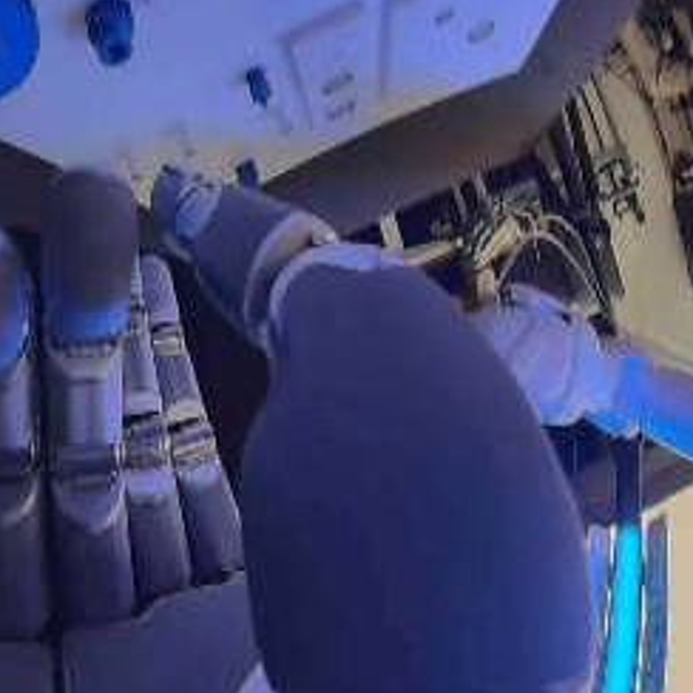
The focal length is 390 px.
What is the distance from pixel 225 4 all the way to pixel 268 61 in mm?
58

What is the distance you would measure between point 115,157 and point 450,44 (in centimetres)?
25.5

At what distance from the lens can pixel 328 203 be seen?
52.9 cm

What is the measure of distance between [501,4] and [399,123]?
160 millimetres

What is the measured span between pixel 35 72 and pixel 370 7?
0.617 feet

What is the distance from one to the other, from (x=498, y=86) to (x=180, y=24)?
345 millimetres

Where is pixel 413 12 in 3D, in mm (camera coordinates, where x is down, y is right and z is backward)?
(-166, 50, -211)

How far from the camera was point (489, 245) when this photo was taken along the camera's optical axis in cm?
154.2

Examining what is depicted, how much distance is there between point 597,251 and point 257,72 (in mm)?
657

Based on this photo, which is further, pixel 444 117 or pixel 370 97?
pixel 444 117

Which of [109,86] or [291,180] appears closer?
[109,86]

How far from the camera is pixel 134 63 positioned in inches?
6.28

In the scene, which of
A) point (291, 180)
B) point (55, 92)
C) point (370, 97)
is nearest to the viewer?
point (55, 92)

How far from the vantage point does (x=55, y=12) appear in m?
0.106

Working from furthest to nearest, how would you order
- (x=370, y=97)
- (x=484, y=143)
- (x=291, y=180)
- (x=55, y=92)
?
(x=484, y=143) > (x=291, y=180) > (x=370, y=97) > (x=55, y=92)

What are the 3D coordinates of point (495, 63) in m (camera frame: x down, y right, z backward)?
(-0.205, 0.147, -0.314)

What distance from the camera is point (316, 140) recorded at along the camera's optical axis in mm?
342

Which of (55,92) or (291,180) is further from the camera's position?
(291,180)

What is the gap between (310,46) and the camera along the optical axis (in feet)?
0.681

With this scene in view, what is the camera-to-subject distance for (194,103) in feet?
0.706

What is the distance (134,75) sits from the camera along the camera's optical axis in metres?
0.167

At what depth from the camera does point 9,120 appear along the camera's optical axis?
135 mm

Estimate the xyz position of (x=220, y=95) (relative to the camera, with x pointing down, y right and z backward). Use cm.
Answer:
(-13.3, -7.7, -22.1)
